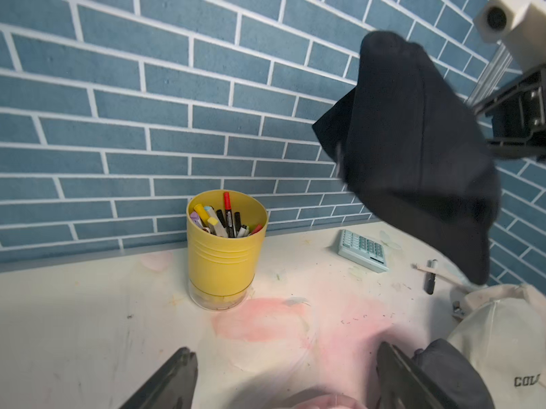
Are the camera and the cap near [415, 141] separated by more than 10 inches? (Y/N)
N

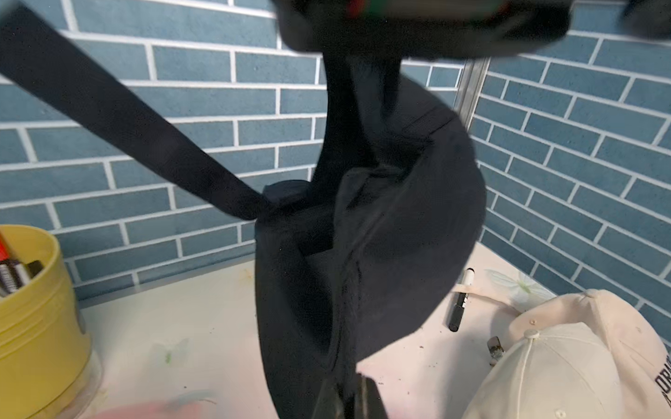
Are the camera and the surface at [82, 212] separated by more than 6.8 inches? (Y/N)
Y

